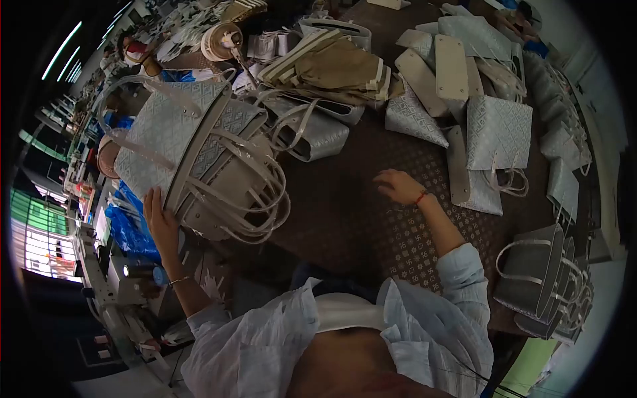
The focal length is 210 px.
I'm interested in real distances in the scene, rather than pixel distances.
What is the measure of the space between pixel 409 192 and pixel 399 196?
2.5 cm

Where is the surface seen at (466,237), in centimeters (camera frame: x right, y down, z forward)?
(56.4, 15.4, 65.1)

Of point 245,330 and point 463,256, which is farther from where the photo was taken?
point 463,256

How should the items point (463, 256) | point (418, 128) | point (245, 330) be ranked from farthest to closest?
point (418, 128)
point (463, 256)
point (245, 330)

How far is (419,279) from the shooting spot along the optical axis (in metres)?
0.64

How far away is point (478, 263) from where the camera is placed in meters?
0.30

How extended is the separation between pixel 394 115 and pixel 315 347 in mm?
718

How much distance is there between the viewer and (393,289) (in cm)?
31.1

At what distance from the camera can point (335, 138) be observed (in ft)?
2.08

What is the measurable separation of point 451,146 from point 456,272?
0.58m

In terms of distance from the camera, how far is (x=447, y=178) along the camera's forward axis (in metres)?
0.71

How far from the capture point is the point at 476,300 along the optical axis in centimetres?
24.4

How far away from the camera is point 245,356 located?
180 millimetres

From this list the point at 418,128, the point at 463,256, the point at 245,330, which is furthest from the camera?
the point at 418,128

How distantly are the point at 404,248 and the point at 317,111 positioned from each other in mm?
574

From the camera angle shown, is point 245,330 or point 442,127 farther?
point 442,127

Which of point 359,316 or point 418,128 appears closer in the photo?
point 359,316

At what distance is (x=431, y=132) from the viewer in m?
0.65

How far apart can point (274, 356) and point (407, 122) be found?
29.61 inches

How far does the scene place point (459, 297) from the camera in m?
0.26

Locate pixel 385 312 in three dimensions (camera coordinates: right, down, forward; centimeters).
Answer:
(9.3, 17.2, 26.2)

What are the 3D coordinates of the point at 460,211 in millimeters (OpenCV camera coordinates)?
(540, 51, 677)

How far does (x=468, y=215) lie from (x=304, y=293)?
714mm
